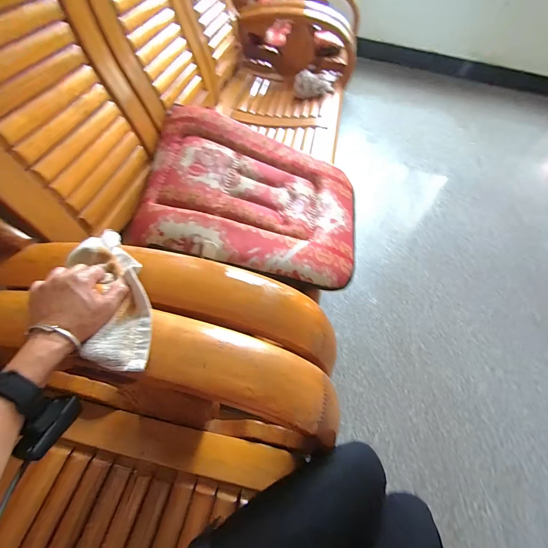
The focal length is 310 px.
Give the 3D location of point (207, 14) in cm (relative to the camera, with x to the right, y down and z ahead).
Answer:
(-28.5, -110.4, 131.4)

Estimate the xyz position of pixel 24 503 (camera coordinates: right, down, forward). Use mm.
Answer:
(-414, 381, 512)

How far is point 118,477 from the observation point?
1.807 ft

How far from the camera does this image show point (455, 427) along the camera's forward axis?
1008 mm

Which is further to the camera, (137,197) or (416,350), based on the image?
(416,350)

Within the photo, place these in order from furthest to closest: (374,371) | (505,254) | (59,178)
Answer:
(505,254) → (374,371) → (59,178)

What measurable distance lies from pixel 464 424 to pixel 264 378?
0.949 meters

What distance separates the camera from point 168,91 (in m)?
1.019

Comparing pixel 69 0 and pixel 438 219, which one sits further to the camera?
pixel 438 219

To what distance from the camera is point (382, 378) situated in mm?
1066

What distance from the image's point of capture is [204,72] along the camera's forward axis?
127.7 cm

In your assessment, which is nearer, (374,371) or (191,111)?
(191,111)

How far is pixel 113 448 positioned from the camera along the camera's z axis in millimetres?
573

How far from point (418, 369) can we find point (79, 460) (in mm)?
1031

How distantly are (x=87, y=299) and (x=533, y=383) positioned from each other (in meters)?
1.441

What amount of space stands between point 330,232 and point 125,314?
0.591m

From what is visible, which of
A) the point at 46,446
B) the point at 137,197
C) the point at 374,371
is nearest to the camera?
the point at 46,446

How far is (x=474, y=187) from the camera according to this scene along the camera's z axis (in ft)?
6.187

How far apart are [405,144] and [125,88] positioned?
74.75 inches

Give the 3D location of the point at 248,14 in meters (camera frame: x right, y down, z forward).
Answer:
(-0.139, -1.416, 1.684)

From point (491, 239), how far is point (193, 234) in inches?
63.85

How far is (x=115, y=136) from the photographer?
2.632 feet

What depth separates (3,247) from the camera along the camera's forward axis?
1.944 ft
